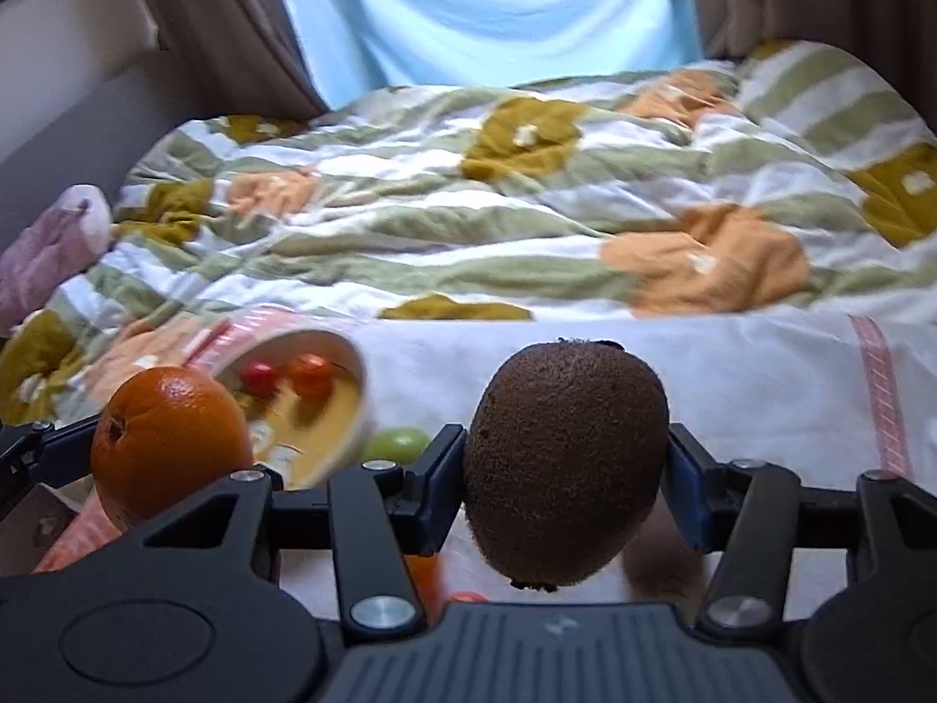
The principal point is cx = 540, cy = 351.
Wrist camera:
Where is the kiwi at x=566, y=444 located with respect to the camera? Answer as x, y, z in centimetres, with axes x right, y down, z forward.
[0.2, 2.9, 11.5]
